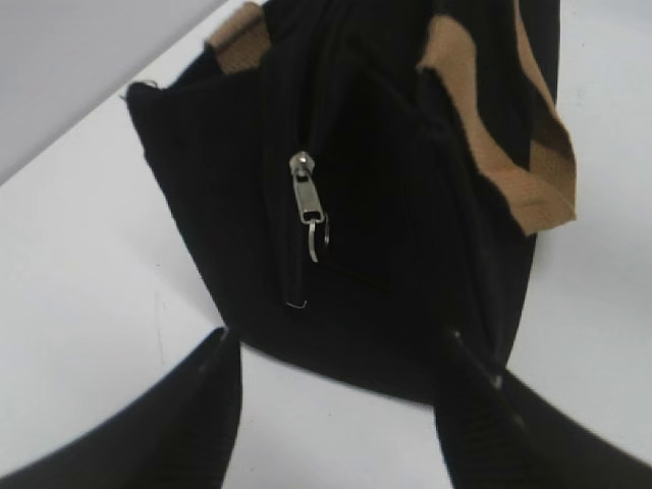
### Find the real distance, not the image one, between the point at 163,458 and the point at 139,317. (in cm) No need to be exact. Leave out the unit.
26

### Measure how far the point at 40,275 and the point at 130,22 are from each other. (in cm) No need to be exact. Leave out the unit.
28

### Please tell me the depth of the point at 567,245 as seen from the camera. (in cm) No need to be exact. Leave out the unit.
28

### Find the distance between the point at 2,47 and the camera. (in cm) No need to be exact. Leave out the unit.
41

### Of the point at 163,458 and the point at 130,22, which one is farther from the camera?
point at 130,22

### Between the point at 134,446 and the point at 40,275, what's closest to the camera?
point at 134,446

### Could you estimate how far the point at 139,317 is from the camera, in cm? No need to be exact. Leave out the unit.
31

